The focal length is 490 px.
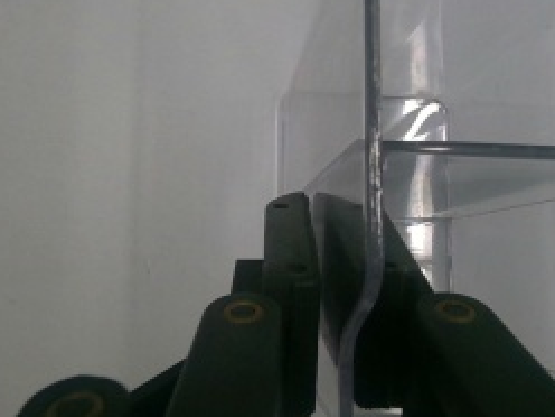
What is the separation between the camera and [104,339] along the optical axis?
15.2 cm

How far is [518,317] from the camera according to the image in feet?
0.57

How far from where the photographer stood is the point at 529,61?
0.605 ft

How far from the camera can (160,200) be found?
15.9 centimetres

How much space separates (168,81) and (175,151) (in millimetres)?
24

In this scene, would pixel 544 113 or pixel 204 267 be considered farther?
pixel 544 113

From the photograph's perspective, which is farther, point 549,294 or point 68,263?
point 549,294

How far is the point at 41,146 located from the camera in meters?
0.15

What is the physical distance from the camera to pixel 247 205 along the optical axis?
0.533 feet

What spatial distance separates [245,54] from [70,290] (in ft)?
0.32

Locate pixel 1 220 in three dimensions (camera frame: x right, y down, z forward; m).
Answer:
(-0.087, 0.004, 0.150)

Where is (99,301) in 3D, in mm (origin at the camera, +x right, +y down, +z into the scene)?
(-56, 29, 152)

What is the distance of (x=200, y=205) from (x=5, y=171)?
6.2 cm

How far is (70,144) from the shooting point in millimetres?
156

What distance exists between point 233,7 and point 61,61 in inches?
2.41

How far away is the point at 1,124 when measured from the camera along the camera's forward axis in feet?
0.50

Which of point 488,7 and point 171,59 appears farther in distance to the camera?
point 488,7

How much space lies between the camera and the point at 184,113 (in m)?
0.16

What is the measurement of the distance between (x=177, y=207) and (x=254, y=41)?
0.06 metres

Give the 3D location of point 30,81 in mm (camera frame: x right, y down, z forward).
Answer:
(-81, -41, 156)

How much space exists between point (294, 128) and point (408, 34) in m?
0.06
